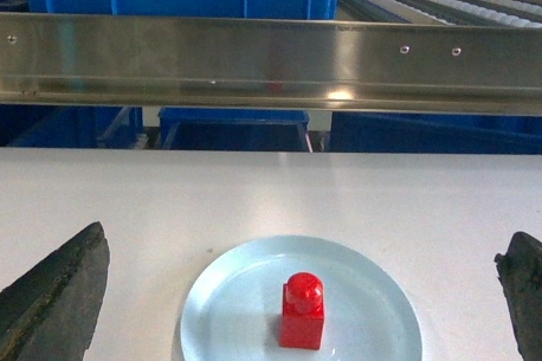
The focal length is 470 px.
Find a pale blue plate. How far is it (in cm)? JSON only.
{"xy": [373, 315], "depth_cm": 38.5}
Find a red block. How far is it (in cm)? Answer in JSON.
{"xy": [302, 310], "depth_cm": 34.5}
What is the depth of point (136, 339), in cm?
36.5
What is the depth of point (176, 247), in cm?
45.1
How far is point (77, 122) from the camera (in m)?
0.960
